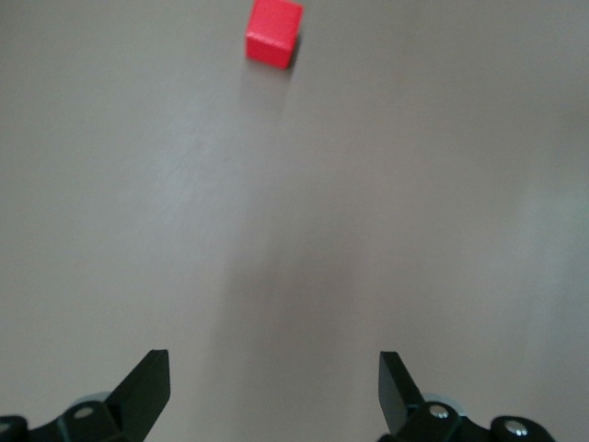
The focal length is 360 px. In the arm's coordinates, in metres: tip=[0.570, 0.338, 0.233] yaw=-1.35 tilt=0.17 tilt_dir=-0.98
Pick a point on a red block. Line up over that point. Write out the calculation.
Red block: pixel (274, 20)
Spot straight below the gripper: (254, 276)
Error right in the image ≈ 0.023 m
Error up in the image ≈ 0.261 m
Image right, in the arm's axes = (cos(yaw), sin(yaw)) = (cos(-1.35), sin(-1.35)) = (0.219, -0.976)
Image up, in the arm's axes = (-sin(yaw), cos(yaw)) = (0.976, 0.219)
Move = error right * image right + error up * image up = 0.023 * (0.219, -0.976) + 0.261 * (0.976, 0.219) = (0.260, 0.035) m
Goal = tip + move = (0.570, 0.338) + (0.260, 0.035) = (0.830, 0.373) m
Length of the move = sqrt(0.260^2 + 0.035^2) = 0.262 m
Lined up already (within 0.02 m)? 0.262 >= 0.02, so no
